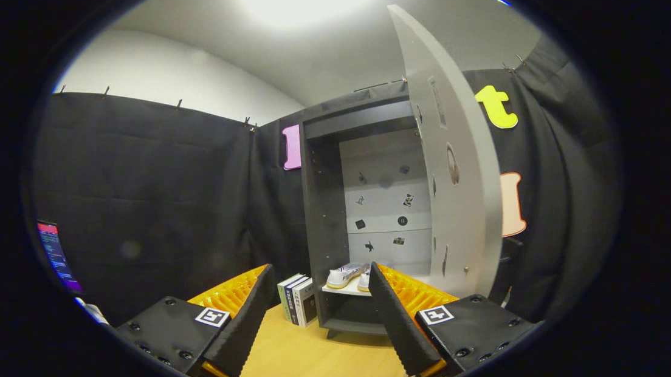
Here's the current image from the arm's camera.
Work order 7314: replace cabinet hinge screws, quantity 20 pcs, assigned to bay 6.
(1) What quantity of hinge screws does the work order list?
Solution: 20 pcs
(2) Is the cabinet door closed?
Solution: No, the cabinet door is standing open.
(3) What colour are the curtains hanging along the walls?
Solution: The curtains are black.
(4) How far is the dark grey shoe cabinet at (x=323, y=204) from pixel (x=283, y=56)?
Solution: They're about 1539 millimetres apart.
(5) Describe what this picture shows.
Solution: A two-fingered gripper with orange pads faces an open grey cabinet holding a pair of white shoes, with some books beside it and large letters on the dark curtains behind.
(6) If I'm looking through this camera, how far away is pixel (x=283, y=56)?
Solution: The camera is 1283 millimetres from pixel (x=283, y=56).
